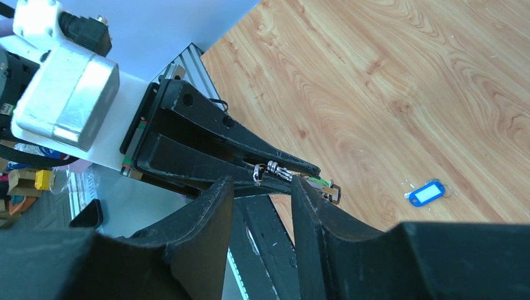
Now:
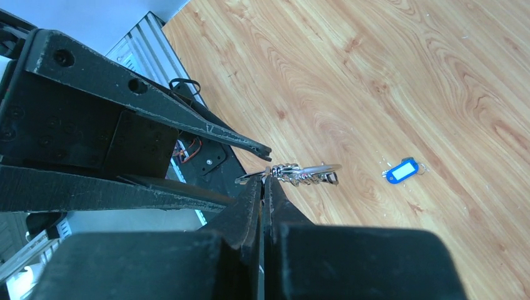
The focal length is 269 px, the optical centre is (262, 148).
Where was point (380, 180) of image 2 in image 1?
[402, 202]
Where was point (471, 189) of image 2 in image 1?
[508, 217]
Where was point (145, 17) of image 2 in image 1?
[188, 48]
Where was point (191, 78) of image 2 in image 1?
[222, 99]
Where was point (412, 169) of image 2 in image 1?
[438, 191]
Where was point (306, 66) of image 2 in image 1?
[328, 88]
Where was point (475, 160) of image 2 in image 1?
[511, 184]
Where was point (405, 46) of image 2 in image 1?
[429, 67]
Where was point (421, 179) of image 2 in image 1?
[448, 202]
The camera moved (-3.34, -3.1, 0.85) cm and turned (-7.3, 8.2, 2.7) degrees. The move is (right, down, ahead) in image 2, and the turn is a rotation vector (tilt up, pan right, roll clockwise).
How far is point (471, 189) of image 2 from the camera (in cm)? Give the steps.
Same point in image 1: (508, 217)
Lens distortion: small
Corrected for the turn = (508, 217) rotated by (7.3, -8.2, -2.7) degrees = (443, 167)
Disparity in x = 443 − 471 = -28 px
Pixels from centre = 443 − 262 = 181 px
Depth = (focal length × move right − pixels from centre × move ahead) ÷ disparity = (269 × (-3.34) − 181 × 0.85) ÷ (-28) = (-898.46 − 153.85) ÷ (-28) = -1052.31 ÷ (-28) = 37.6 cm
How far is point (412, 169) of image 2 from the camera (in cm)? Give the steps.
Same point in image 1: (438, 191)
Lens distortion: small
Corrected for the turn = (438, 191) rotated by (7.3, -8.2, -2.7) degrees = (387, 148)
Disparity in x = 387 − 412 = -25 px
Pixels from centre = 387 − 262 = 125 px
Depth = (focal length × move right − pixels from centre × move ahead) ÷ disparity = (269 × (-3.34) − 125 × 0.85) ÷ (-25) = (-898.46 − 106.25) ÷ (-25) = -1004.71 ÷ (-25) = 40.2 cm
